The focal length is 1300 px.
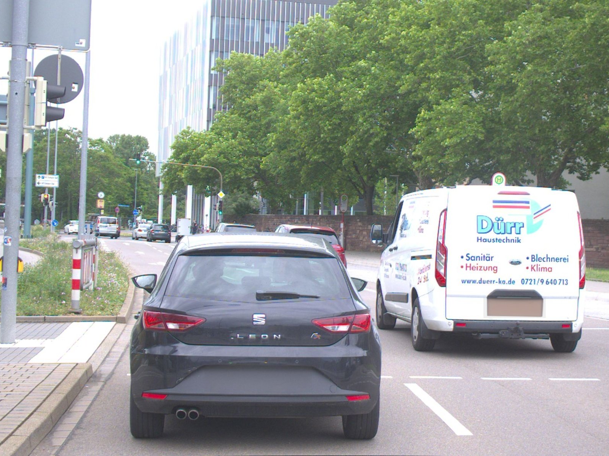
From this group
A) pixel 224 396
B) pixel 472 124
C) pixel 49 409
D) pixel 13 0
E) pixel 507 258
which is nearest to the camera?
pixel 224 396

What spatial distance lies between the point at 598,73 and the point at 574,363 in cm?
4123

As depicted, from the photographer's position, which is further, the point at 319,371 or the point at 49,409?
the point at 49,409

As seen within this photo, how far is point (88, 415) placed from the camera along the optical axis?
10596 mm

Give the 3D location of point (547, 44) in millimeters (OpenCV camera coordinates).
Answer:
(10486, -7888, 56171)

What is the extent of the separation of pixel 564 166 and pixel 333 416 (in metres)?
65.6

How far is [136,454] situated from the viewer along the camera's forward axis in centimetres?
839

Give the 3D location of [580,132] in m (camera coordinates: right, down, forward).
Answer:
(13.52, -4.63, 63.61)

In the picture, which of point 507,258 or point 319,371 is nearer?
point 319,371

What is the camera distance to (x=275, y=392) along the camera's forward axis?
8.03 meters

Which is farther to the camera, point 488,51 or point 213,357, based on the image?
point 488,51

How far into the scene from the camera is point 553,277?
565 inches

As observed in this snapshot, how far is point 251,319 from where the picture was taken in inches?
316

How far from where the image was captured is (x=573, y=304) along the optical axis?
1439 centimetres

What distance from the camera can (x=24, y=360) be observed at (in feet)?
47.1

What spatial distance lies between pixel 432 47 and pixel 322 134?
9.30 metres

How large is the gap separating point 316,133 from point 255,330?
219ft

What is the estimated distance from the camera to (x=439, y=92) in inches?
2489

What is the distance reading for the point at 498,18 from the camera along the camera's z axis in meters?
69.2

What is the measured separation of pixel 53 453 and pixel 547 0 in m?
55.1

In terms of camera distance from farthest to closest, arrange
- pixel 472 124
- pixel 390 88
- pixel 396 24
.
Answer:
1. pixel 396 24
2. pixel 390 88
3. pixel 472 124

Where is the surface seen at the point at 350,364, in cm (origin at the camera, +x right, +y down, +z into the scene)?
(29, 83, 803)

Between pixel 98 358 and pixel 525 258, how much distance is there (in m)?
4.86
